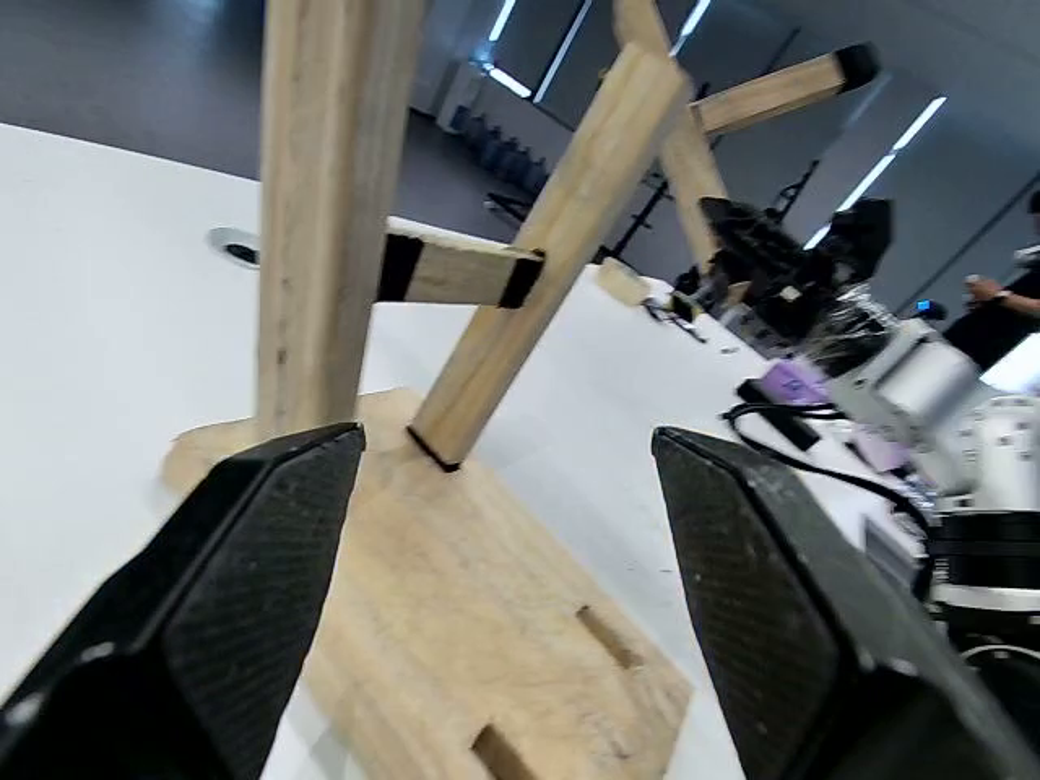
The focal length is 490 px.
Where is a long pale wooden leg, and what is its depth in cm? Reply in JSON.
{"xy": [637, 104], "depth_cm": 21.6}
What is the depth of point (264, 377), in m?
0.177
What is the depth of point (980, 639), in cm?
26.4
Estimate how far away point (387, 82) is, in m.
0.127
